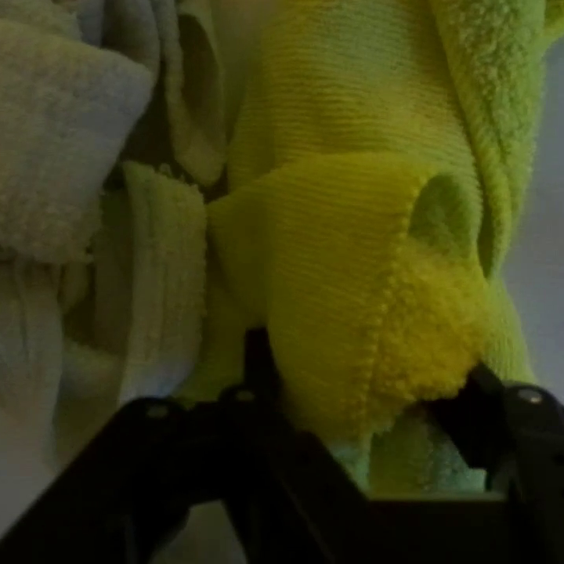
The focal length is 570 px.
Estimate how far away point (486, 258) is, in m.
0.152
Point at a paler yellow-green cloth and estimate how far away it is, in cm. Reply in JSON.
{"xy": [365, 216], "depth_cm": 13.3}
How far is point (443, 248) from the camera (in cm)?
14.2
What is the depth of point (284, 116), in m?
0.156
